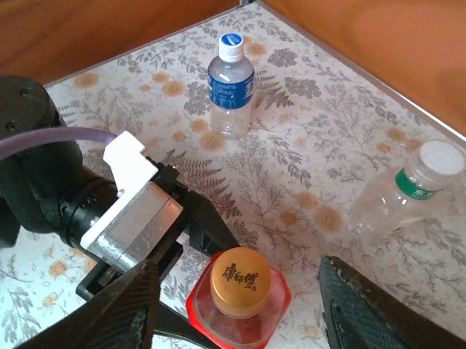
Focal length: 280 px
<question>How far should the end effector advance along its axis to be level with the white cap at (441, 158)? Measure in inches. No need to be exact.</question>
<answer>6 in.</answer>
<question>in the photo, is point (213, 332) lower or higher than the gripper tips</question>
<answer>Lower.</answer>
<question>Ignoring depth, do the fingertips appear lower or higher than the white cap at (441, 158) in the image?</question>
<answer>Lower.</answer>
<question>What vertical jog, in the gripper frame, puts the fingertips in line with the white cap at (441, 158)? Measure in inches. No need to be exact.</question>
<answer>1 in down.</answer>
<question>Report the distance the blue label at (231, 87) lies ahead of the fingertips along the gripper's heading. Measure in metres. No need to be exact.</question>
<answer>0.31 m.</answer>
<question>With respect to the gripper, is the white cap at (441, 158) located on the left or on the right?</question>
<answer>Right.</answer>
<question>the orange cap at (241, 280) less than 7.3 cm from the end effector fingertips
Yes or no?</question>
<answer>Yes.</answer>
